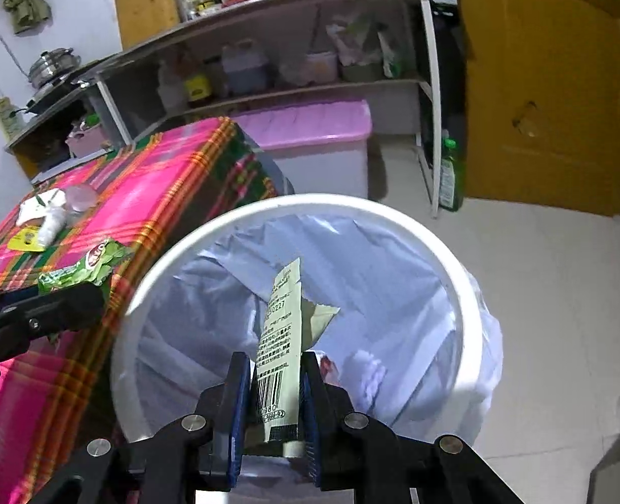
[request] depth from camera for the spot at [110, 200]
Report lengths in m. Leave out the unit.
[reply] 0.310
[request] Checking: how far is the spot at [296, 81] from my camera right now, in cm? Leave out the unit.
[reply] 99.0
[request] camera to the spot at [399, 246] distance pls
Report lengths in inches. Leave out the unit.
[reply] 9.3
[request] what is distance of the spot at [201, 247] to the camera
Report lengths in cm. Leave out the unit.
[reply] 25.7
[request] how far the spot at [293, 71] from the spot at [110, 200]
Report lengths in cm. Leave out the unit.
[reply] 90.2
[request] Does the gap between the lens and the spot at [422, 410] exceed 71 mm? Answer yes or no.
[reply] Yes.
